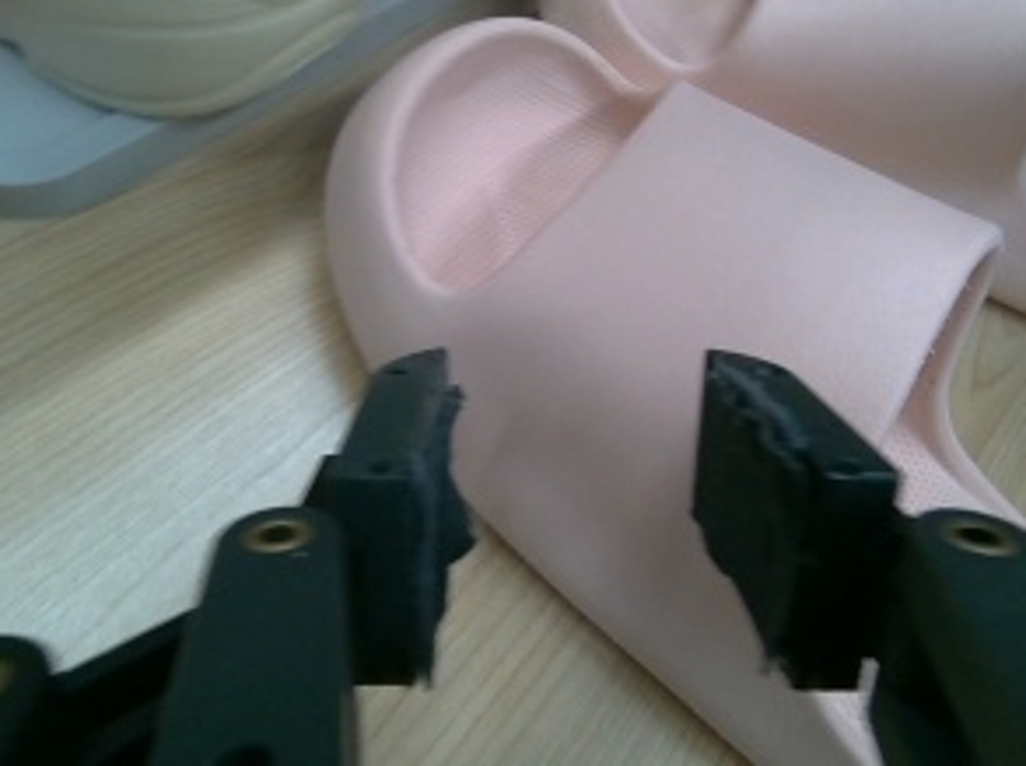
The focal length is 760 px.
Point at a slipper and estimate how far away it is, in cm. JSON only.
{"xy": [590, 229], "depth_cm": 15.0}
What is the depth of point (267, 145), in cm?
20.0
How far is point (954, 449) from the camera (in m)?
0.182
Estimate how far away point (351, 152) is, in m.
0.165
